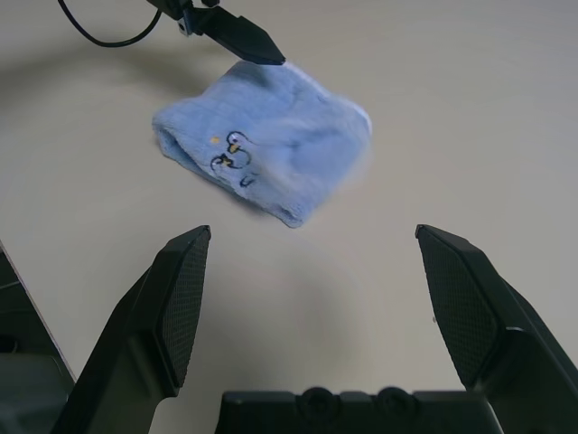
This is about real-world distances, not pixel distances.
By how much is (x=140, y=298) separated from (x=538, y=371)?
8.7cm

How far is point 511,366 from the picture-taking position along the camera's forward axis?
0.074 meters

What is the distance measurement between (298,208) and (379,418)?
0.176m

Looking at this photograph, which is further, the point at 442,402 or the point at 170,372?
the point at 170,372

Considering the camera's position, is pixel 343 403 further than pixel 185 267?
No

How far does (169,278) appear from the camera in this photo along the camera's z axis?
9.1 centimetres

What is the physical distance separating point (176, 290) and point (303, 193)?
15.2cm

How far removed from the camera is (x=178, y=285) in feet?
0.303

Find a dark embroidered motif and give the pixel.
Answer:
(232,162)

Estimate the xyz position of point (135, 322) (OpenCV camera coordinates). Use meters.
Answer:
(-0.033, 0.023, 0.079)

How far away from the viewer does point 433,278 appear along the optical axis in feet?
0.360

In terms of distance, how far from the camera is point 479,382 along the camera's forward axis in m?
0.081

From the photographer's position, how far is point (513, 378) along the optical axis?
0.075 m

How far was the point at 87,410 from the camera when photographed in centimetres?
6.2

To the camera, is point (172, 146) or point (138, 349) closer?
point (138, 349)

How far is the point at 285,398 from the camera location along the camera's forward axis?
0.207 ft

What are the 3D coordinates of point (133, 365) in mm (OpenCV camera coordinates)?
(-32, 32, 76)
